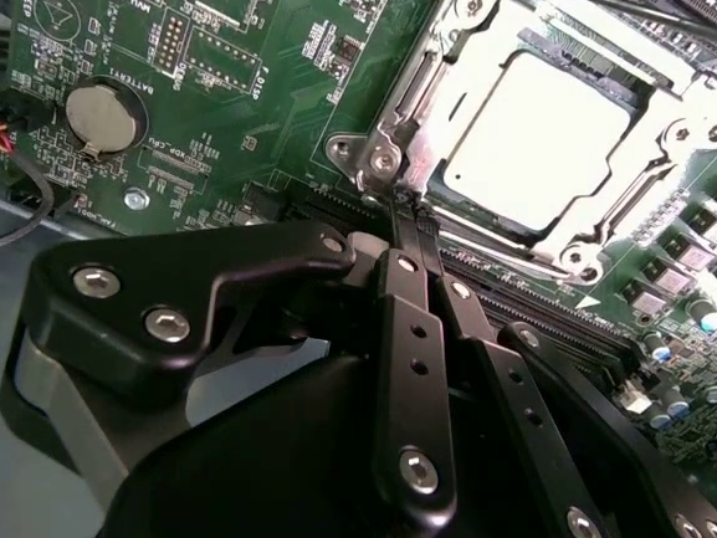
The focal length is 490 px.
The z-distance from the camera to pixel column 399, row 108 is 13.4 centimeters.
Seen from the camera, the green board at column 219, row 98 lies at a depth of 14.2 centimeters.
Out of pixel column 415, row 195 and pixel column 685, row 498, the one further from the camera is pixel column 415, row 195.
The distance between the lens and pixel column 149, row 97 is 14.3 centimeters.
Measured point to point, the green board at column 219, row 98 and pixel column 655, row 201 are 13.5 centimeters apart.
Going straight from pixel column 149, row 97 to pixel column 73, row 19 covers 2.7 centimeters.
